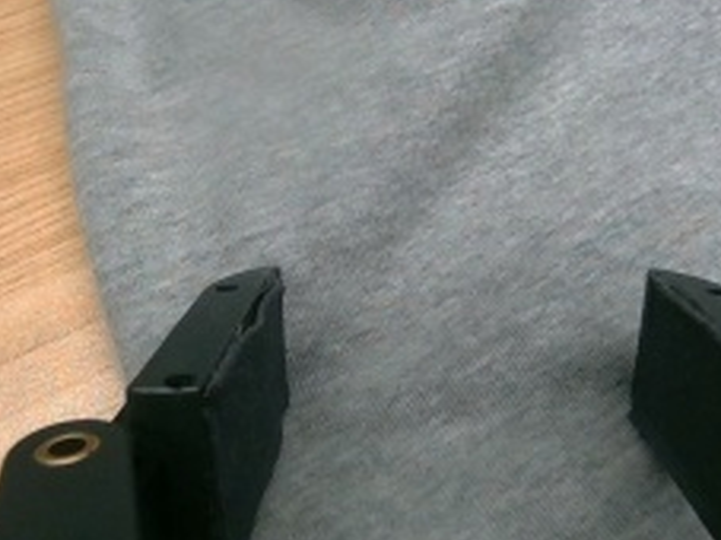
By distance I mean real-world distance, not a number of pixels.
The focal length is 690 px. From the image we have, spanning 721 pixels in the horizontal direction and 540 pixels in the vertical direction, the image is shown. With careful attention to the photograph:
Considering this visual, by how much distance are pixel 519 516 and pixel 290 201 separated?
0.215ft

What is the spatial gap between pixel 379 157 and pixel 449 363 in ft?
0.159

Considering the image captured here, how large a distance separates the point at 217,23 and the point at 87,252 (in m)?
0.059

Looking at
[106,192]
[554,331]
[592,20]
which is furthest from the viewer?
[592,20]

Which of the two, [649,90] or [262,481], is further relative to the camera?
[649,90]

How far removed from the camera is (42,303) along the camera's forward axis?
0.398ft

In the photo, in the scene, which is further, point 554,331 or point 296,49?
point 296,49

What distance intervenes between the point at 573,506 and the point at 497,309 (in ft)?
0.093

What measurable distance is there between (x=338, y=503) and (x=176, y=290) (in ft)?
0.129

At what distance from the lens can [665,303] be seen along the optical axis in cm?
8.4

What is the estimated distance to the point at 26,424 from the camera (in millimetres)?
110

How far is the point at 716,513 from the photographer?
0.073 meters

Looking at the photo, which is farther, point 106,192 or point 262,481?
point 106,192

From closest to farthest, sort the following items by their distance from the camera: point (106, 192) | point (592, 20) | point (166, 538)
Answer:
point (166, 538), point (106, 192), point (592, 20)

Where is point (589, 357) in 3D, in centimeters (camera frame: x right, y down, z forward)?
(3.2, 1.2, 9.5)

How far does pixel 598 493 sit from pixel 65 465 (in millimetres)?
61

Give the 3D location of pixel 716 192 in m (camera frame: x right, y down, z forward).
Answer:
(0.065, -0.014, 0.123)

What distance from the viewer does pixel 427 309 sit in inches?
3.87

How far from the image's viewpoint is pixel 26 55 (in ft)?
0.508

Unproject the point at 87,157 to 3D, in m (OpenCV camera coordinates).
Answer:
(-0.051, -0.021, 0.133)

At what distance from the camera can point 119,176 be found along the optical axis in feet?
0.425

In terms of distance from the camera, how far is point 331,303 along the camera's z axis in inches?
3.89

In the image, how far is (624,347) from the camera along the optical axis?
0.096 meters
